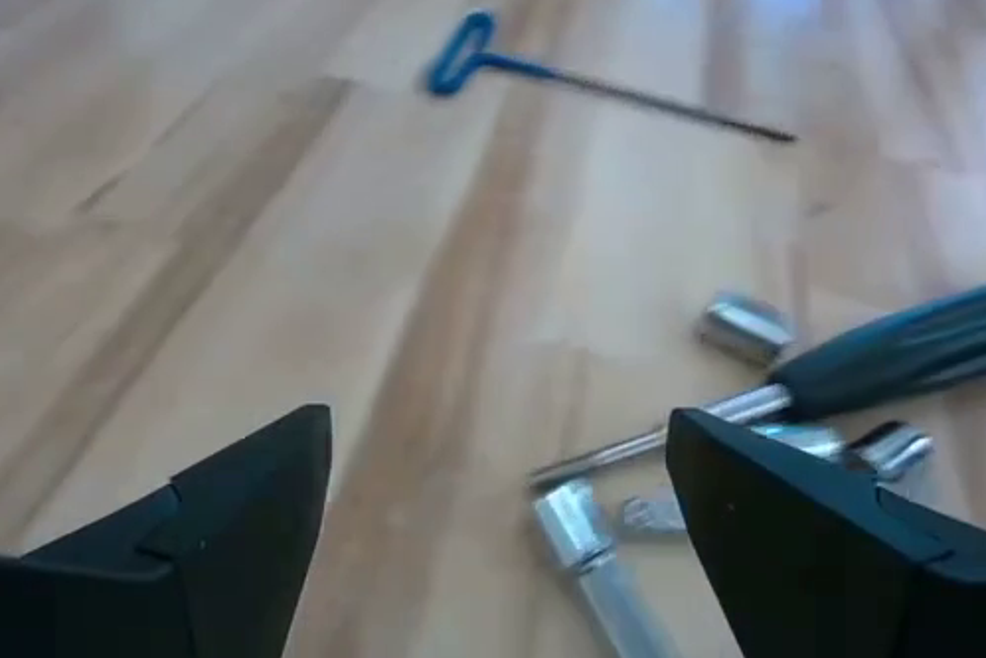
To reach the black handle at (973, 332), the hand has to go right.
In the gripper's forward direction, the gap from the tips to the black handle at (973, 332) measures 3 in.
